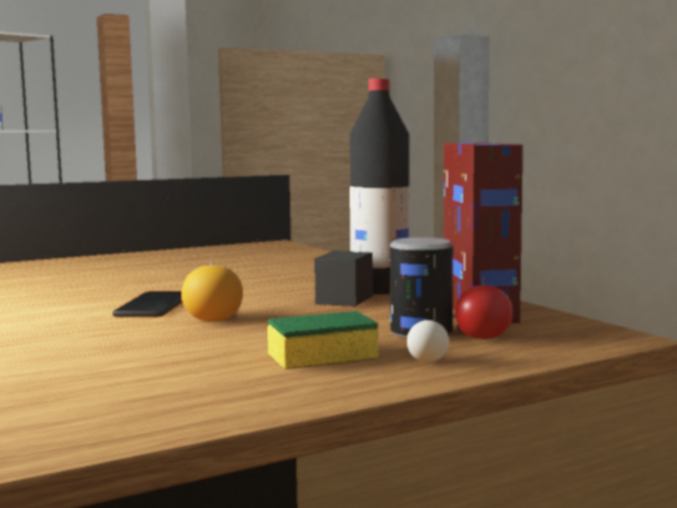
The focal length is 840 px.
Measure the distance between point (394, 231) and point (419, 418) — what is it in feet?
1.633

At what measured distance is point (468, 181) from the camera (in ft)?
3.366

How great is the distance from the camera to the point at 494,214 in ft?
3.315

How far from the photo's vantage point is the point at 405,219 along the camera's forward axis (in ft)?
4.049

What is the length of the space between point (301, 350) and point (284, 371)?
27 millimetres

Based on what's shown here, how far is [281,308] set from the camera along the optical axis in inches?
45.12

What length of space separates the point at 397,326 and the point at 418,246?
98mm

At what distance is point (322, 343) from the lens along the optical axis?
2.832 feet

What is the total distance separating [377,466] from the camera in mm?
2593

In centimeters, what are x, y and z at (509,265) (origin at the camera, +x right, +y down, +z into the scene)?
(20.9, 1.4, 102.2)

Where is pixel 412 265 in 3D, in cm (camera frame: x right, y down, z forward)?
(8.3, 1.3, 94.7)

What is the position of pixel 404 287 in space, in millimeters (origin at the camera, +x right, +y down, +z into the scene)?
(75, 38, 955)

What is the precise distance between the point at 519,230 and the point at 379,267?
26.8 centimetres

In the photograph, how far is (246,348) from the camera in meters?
0.941

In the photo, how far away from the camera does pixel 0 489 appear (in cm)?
59.5

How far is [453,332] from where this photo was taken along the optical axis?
99.4 centimetres

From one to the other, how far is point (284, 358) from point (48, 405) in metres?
0.223
